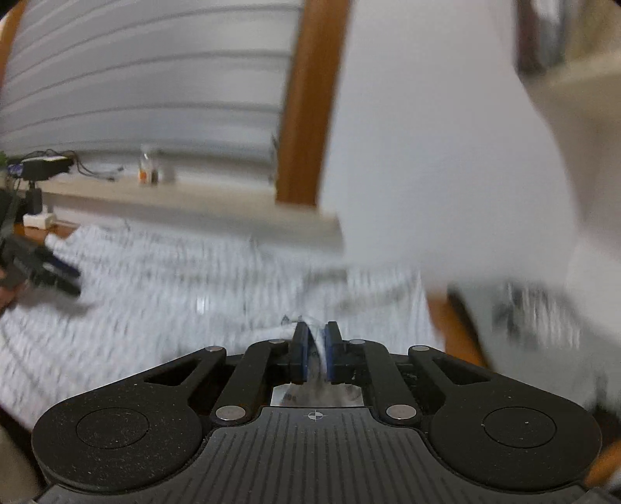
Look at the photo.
the wooden table at column 446, row 322 z distance from camera ... 42.3cm
the spot at pixel column 361, row 49 camera range ... 39.4cm
the spot at pixel column 304, row 119 camera depth ... 43.7cm
camera proximity the spot at pixel column 430, row 359 vs the spot at pixel column 194, row 89 ... the spot at pixel column 430, row 359
closest between the spot at pixel column 92, row 371 and the spot at pixel column 350, row 263 ... the spot at pixel column 92, row 371
the wooden table at column 446, row 322 ↔ the spot at pixel column 350, row 263 distance ... 20.4cm
